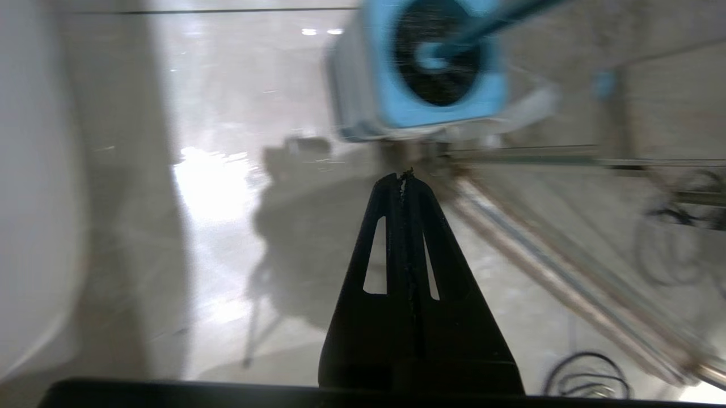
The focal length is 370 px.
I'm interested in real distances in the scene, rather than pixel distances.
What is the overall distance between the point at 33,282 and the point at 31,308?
0.085 ft

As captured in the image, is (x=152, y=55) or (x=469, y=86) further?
(x=152, y=55)

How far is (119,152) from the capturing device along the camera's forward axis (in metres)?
0.35

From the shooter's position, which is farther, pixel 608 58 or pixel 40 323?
pixel 608 58

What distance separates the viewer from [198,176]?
0.37 m

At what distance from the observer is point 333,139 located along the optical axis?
1.322 ft

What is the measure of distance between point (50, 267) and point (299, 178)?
24.8cm

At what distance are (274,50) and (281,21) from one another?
3.0cm

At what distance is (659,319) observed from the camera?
22.60 inches

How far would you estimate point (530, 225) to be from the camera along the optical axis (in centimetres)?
47.0

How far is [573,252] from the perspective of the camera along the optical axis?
50.0 centimetres

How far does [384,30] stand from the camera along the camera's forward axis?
0.775ft

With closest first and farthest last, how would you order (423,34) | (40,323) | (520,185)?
(423,34) → (40,323) → (520,185)

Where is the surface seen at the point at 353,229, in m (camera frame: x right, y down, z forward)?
(-0.013, 0.027, 0.430)

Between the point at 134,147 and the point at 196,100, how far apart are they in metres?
0.07

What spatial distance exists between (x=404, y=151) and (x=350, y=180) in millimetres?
70

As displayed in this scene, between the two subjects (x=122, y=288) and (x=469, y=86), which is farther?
(x=122, y=288)

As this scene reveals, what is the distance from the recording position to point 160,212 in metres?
0.37

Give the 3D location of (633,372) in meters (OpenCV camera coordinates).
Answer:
(0.457, 0.282, 0.610)

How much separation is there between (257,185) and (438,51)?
0.23 meters

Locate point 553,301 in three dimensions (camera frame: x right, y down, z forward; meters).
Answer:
(0.283, 0.143, 0.540)

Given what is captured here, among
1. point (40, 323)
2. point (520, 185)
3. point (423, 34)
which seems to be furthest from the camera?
point (520, 185)

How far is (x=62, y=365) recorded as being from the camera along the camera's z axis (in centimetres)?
35.7
